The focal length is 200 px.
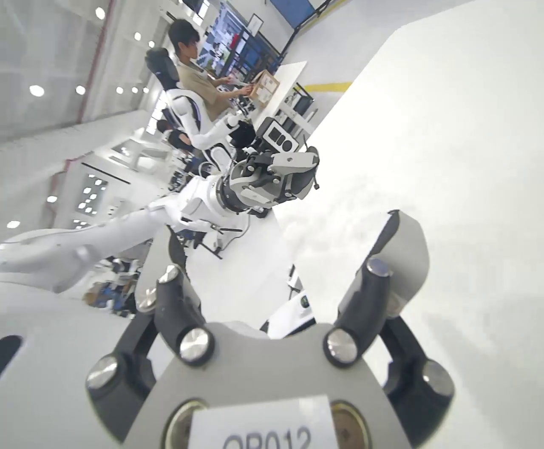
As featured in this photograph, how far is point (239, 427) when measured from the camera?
4.4 cm

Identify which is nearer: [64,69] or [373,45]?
[373,45]

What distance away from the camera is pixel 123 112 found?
4995 millimetres

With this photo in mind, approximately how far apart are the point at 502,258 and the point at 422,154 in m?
0.178

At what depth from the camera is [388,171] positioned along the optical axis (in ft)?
1.106

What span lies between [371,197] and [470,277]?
0.575 feet

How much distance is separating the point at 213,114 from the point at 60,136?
16.069 feet

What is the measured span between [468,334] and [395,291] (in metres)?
0.196

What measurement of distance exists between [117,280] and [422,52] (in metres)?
5.215

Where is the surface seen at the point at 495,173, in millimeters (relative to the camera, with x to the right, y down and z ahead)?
(254, -48, 222)

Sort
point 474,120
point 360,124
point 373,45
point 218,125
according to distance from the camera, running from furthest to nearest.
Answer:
1. point 373,45
2. point 218,125
3. point 360,124
4. point 474,120

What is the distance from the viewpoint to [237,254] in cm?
238.3

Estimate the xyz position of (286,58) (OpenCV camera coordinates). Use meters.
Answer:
(0.234, -3.570, 4.325)

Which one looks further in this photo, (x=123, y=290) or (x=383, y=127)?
(x=123, y=290)

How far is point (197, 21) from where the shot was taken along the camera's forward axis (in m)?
4.449

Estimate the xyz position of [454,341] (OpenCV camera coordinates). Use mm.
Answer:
(178, 126, 190)

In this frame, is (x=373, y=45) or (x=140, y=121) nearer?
(x=373, y=45)

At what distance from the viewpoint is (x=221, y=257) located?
2.777 meters

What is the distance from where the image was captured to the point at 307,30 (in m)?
3.768

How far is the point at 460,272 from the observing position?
0.210 metres

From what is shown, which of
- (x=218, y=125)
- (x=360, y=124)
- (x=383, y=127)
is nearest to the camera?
(x=383, y=127)

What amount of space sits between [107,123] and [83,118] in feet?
1.484

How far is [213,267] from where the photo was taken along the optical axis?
2883 millimetres
